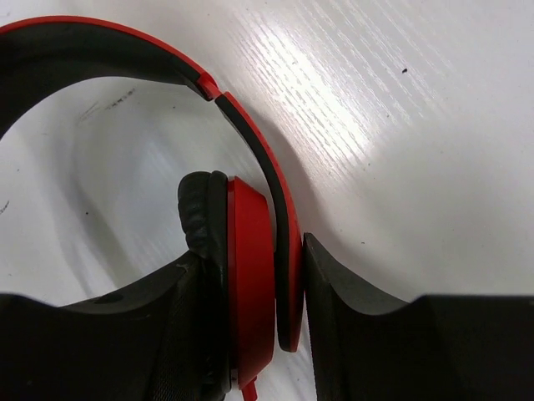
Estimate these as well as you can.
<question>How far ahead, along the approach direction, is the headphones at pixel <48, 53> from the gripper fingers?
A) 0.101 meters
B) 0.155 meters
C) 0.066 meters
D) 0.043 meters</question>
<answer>C</answer>
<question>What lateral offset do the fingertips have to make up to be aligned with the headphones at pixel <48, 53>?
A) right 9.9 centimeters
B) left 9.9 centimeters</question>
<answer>B</answer>
